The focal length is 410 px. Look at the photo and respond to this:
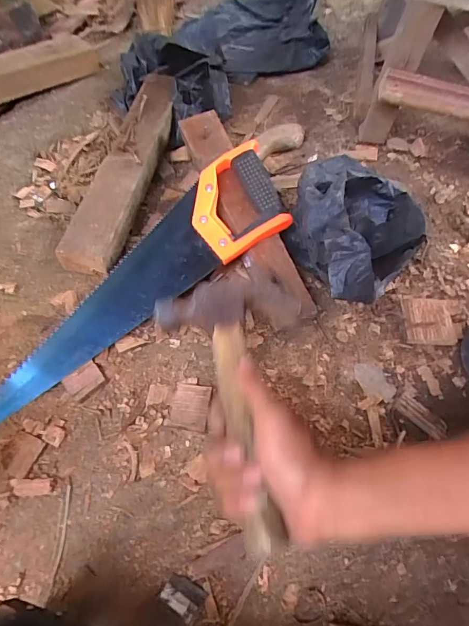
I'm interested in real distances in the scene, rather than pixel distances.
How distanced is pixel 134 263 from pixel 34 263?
0.139 m

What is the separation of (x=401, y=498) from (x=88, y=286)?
0.404 metres

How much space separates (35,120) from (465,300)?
2.185 feet

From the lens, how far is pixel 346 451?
16.40 inches

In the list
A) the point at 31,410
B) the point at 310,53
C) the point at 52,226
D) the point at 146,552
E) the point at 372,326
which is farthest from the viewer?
the point at 310,53

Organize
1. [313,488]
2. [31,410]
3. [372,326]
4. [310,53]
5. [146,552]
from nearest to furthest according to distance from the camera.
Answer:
[313,488]
[146,552]
[31,410]
[372,326]
[310,53]

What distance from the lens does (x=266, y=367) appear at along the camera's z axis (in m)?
0.466

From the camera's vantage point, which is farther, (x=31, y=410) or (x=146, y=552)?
(x=31, y=410)

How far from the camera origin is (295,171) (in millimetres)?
618

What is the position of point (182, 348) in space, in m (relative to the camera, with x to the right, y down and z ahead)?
(-0.059, 0.040, 0.467)

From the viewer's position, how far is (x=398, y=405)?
442 millimetres

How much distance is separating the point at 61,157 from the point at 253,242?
0.342 m

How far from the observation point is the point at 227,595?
0.361 metres

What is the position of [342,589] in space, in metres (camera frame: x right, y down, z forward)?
(0.098, 0.250, 0.362)

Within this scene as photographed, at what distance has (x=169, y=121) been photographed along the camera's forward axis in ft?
1.979

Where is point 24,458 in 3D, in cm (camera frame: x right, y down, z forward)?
(-20.3, 14.1, 40.0)

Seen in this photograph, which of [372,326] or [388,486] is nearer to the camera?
[388,486]

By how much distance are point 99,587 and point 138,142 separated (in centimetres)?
51.4

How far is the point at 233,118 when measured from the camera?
0.631m

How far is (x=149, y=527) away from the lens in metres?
0.384

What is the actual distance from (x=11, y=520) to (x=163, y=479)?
13.9 cm

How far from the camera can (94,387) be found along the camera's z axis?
43.4cm

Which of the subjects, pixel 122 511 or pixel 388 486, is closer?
pixel 388 486
